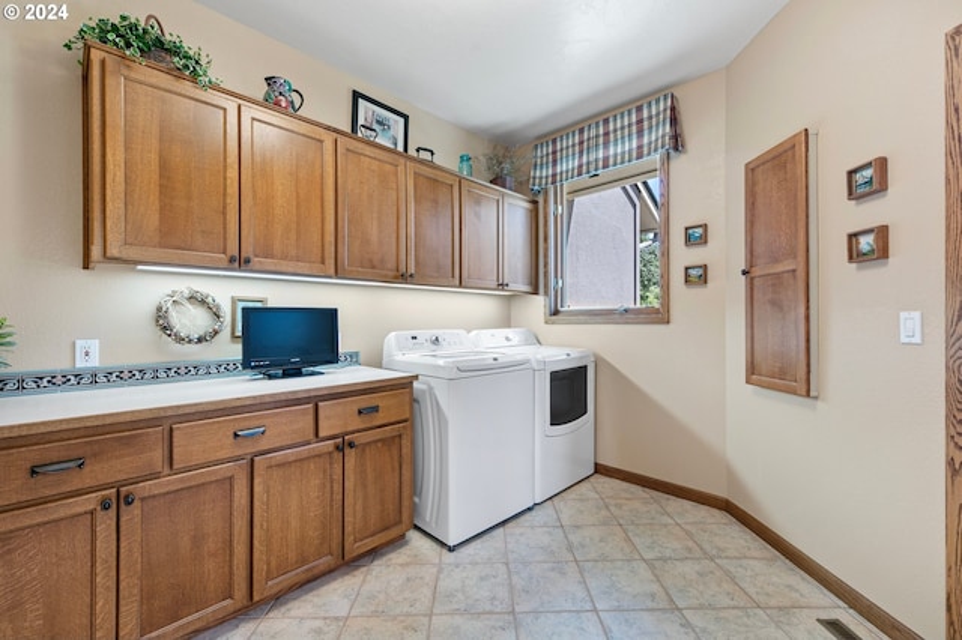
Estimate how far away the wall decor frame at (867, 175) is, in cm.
150.8
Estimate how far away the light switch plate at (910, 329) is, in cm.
138.5
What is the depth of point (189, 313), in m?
1.865
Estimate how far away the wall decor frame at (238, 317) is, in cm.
201.4
